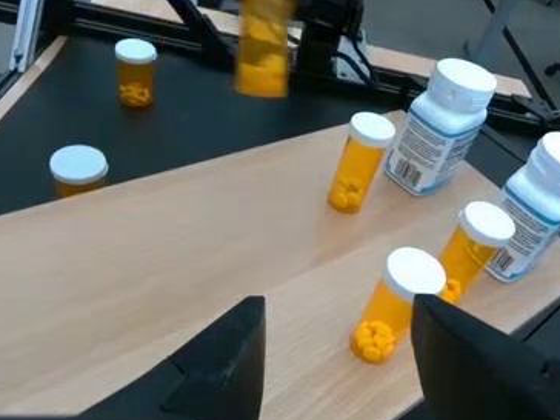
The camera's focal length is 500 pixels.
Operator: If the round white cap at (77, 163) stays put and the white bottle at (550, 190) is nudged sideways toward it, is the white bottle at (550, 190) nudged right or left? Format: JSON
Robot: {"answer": "left"}
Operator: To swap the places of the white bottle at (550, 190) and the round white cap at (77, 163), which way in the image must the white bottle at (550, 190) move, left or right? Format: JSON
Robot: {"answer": "left"}
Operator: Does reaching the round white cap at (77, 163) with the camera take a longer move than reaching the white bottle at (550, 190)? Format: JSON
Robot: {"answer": "yes"}
